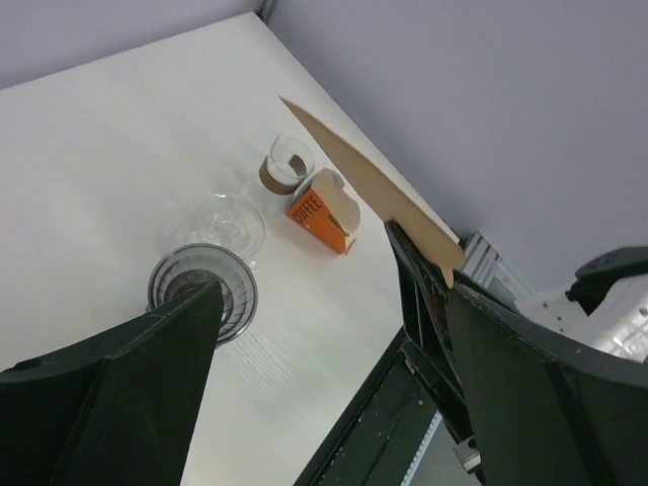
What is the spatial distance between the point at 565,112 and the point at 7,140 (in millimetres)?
891

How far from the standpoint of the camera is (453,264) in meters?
0.208

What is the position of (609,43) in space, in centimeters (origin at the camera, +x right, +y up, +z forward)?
(43.6, 31.3, 61.0)

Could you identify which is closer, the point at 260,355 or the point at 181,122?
the point at 260,355

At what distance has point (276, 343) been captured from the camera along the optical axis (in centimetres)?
61.9

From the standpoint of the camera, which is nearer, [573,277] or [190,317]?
[190,317]

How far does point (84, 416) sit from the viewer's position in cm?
6.9

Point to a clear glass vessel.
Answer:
(228, 223)

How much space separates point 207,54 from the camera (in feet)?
2.555

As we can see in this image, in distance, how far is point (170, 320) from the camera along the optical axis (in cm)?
10.5

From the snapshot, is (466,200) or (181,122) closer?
(181,122)

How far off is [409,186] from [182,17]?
0.579 m

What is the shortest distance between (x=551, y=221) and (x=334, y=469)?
2.124 feet

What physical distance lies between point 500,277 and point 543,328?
905mm

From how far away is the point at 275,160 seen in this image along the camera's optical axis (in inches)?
23.95

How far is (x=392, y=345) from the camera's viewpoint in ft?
2.359

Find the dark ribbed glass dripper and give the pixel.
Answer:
(237,275)

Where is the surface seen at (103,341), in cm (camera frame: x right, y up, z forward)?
(-5.2, -2.2, 9.0)

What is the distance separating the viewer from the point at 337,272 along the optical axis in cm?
72.4
